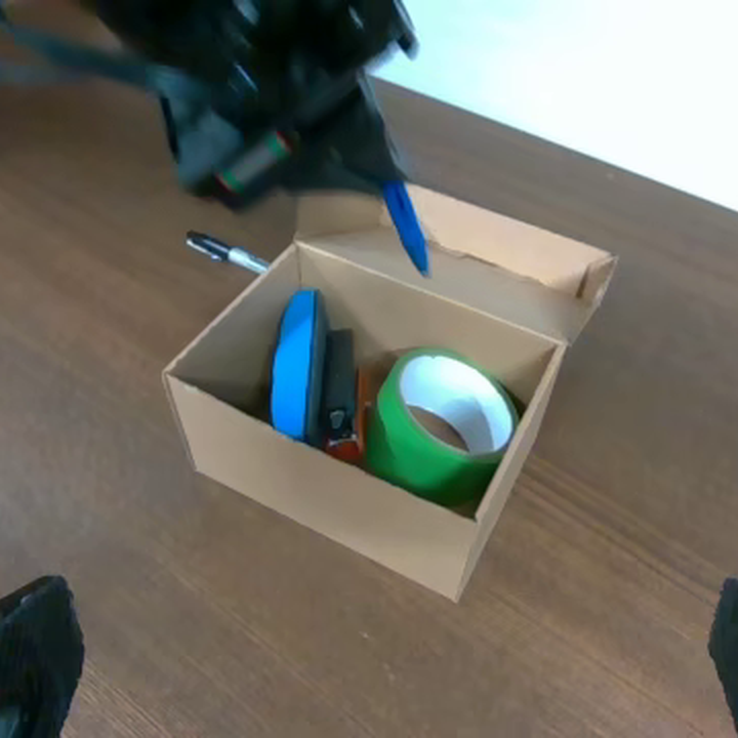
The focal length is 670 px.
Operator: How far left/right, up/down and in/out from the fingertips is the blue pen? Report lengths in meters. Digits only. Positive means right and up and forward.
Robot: [-0.004, 0.015, 0.256]
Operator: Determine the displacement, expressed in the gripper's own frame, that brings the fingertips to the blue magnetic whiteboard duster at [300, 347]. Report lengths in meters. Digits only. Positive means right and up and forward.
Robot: [-0.065, -0.089, 0.308]
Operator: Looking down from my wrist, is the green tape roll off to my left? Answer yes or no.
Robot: no
